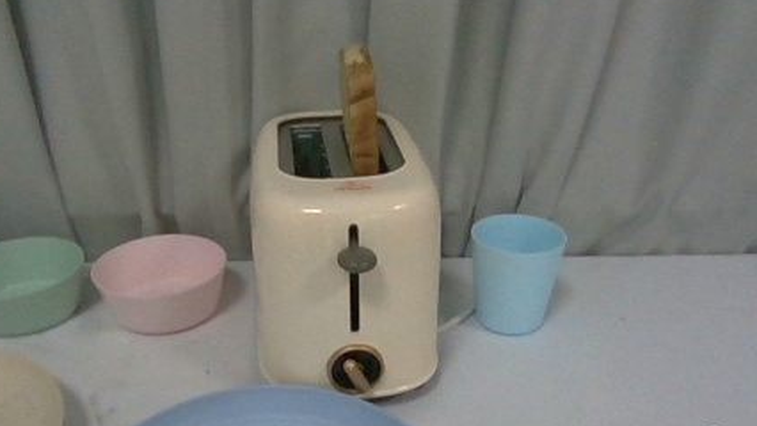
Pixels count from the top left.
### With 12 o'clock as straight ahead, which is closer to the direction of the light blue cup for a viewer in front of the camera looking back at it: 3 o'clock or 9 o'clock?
9 o'clock

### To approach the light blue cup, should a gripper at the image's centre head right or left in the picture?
right

